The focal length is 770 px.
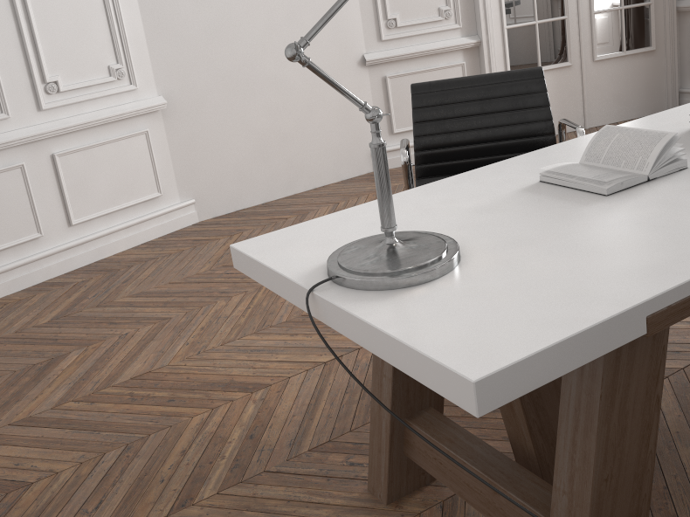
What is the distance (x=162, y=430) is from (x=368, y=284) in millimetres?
1380

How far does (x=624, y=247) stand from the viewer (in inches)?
57.8

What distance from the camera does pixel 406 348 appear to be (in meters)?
1.23

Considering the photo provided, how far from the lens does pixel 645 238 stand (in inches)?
58.9

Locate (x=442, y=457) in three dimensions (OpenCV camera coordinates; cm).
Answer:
(23, 47, 189)

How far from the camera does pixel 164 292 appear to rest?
3.76 meters

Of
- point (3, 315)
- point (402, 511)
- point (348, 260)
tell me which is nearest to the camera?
point (348, 260)

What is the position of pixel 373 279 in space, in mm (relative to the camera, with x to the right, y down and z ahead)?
(53, 37, 1444)

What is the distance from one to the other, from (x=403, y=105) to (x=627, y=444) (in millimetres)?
4143

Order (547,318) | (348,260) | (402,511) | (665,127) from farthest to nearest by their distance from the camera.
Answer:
(665,127) > (402,511) > (348,260) > (547,318)

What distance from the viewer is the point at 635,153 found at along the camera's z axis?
1.88m

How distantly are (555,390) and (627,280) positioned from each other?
550mm

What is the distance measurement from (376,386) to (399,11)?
3.71 m

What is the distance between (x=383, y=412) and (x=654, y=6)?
15.5 feet

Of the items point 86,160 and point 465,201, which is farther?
point 86,160

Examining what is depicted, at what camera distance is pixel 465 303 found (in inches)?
52.7

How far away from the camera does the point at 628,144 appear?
1912 millimetres

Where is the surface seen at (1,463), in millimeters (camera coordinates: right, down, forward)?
(-1095, 649, 2521)

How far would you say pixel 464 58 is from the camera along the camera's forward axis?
5359 millimetres

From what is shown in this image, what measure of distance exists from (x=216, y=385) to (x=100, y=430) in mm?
411

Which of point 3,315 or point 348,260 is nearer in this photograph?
point 348,260

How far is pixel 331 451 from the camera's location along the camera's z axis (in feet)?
7.58

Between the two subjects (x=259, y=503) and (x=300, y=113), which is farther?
(x=300, y=113)
